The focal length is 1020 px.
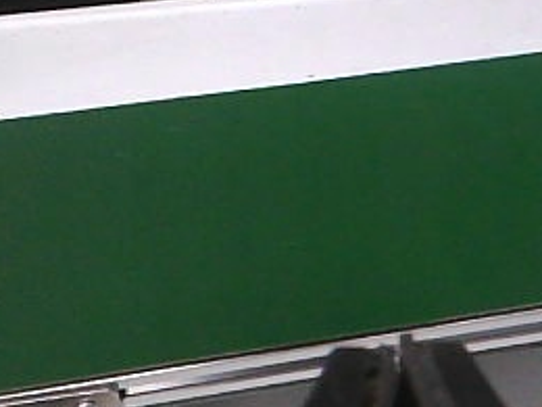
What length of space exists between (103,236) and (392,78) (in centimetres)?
15.2

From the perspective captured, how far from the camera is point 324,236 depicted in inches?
16.24

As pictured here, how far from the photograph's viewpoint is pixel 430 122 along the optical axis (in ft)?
1.487

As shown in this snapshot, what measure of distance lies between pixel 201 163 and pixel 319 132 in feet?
0.177

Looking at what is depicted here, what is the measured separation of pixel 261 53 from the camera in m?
0.609

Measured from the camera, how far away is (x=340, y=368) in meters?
0.113

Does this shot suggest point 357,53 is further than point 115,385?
Yes

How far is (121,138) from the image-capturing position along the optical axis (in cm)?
46.3

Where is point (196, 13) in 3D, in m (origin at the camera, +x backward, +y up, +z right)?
(-0.641, 0.118, -0.045)

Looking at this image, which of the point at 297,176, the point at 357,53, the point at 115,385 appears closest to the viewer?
the point at 115,385

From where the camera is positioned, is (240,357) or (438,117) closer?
(240,357)

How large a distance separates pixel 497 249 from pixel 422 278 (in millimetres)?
33

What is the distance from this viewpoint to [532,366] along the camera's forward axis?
1.456ft

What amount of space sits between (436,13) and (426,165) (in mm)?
218

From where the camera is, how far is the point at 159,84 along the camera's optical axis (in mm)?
596

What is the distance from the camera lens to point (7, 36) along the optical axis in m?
0.637

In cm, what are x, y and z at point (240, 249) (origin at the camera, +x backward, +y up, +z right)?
(-41.2, -1.8, -1.2)

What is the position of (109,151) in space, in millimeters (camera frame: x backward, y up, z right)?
(-457, 23, -70)

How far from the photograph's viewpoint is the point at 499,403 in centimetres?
10.0

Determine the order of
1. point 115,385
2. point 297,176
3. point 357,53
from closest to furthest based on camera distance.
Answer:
point 115,385, point 297,176, point 357,53

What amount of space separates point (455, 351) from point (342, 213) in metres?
0.305

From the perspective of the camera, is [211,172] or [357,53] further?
[357,53]

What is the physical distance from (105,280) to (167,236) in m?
0.030
